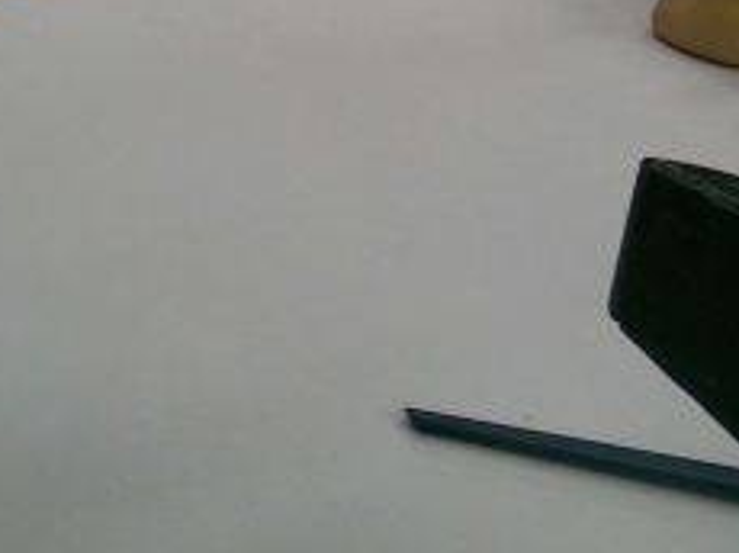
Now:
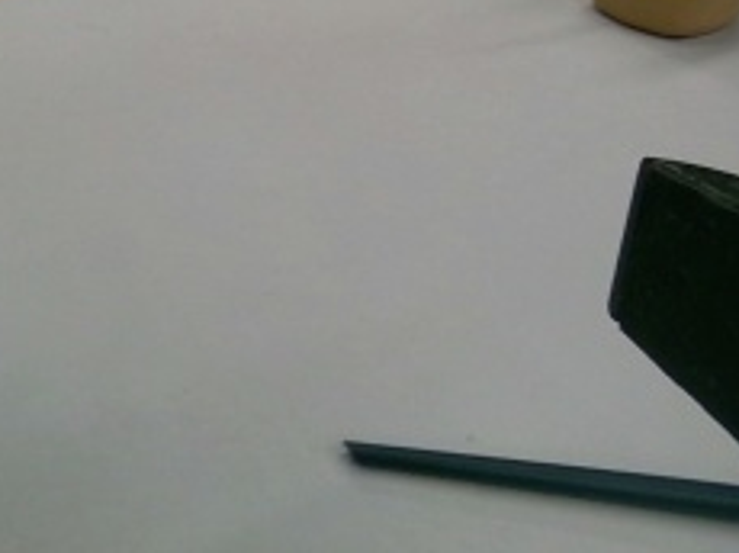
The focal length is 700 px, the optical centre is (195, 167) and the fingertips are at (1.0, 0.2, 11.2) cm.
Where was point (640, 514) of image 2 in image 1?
[687, 496]
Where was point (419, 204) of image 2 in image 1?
[474, 205]
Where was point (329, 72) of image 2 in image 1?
[386, 77]
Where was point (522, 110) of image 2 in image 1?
[578, 125]
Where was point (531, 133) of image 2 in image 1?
[588, 147]
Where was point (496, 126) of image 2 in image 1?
[552, 139]
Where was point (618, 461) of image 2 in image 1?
[667, 445]
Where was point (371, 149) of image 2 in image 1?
[426, 152]
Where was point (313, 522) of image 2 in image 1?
[374, 480]
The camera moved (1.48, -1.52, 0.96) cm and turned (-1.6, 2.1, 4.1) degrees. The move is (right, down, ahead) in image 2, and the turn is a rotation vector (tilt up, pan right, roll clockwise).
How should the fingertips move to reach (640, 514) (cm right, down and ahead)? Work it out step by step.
Same point in image 1: (687, 496)
Lens distortion: small
With the camera's turn undone = (687, 496) rotated by (1.6, -2.1, -4.1) degrees = (665, 431)
Disparity in y = 431 − 514 = -83 px
Pixels from centre = 431 − 167 = 264 px
Depth = (focal length × move down − pixels from centre × move ahead) ÷ disparity = (700 × (-1.52) − 264 × 0.96) ÷ (-83) = (-1064 − 253.44) ÷ (-83) = -1317.44 ÷ (-83) = 15.9 cm
Right of the camera ≈ 10.3 cm
Down from the camera ≈ 8.0 cm
Offset = (right, down, depth) − fingertips = (10.3, 8.0, 15.9) − (1.0, 0.2, 11.2) = (9.3, 7.8, 4.7) cm
Between the fingers? no
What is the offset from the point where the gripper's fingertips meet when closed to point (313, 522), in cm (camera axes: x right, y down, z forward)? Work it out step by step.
Same point in image 1: (374, 480)
Lens distortion: small
With the camera's turn undone = (374, 480) rotated by (1.6, -2.1, -4.1) degrees = (366, 442)
Disparity in y = 442 − 522 = -80 px
Pixels from centre = 442 − 167 = 275 px
Depth = (focal length × move down − pixels from centre × move ahead) ÷ disparity = (700 × (-1.52) − 275 × 0.96) ÷ (-80) = (-1064 − 264) ÷ (-80) = -1328 ÷ (-80) = 16.6 cm
Right of the camera = (x − centre x) × depth ÷ focal length = (313 − 195) × 16.6 ÷ 700 = 2.8 cm
Down from the camera = (y − centre y) × depth ÷ focal length = (522 − 167) × 16.6 ÷ 700 = 8.4 cm
Offset = (right, down, depth) − fingertips = (2.8, 8.4, 16.6) − (1.0, 0.2, 11.2) = (1.8, 8.2, 5.4) cm
Between the fingers? no
